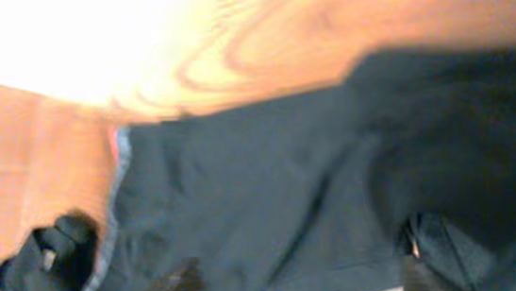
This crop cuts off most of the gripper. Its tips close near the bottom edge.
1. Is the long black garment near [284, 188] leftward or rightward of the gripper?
It's left for the long black garment near [284, 188].
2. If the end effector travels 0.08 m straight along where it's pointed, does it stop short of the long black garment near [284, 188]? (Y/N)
Y
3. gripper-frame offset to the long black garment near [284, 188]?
Go 0.012 m left, 0.041 m down and 0.137 m forward.
